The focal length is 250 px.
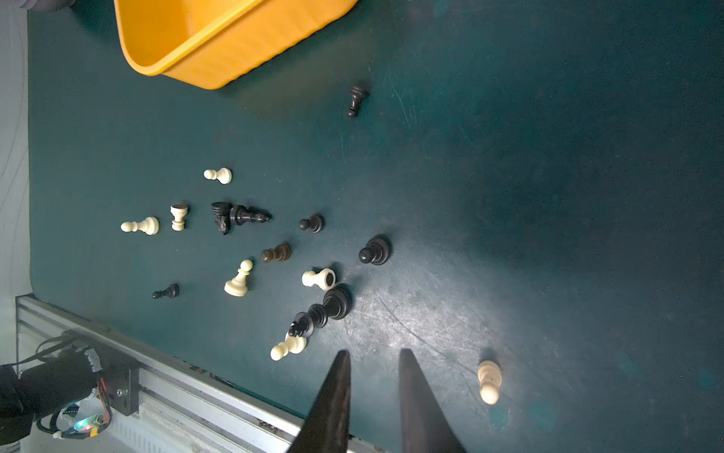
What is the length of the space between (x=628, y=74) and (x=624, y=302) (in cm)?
12.9

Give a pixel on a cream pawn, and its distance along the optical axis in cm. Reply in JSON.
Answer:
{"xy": [489, 382], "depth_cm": 16.5}

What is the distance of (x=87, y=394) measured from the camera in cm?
35.5

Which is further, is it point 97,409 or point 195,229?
point 97,409

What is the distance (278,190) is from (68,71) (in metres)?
0.482

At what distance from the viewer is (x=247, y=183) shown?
27.3cm

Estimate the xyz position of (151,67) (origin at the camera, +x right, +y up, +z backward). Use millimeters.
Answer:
(-186, 125, -219)

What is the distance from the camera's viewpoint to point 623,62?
0.153 m

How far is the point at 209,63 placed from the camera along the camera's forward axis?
22.8 centimetres

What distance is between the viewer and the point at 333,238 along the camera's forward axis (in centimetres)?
23.3

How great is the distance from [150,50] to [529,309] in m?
0.391

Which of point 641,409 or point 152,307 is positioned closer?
point 641,409

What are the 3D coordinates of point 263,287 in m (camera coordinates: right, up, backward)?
(-0.108, -0.064, -0.267)

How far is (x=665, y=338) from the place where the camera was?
148mm

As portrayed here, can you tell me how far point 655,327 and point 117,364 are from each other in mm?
568

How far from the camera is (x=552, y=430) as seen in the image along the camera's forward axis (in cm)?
17.1

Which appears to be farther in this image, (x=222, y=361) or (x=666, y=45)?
(x=222, y=361)

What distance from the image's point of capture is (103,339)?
375 mm
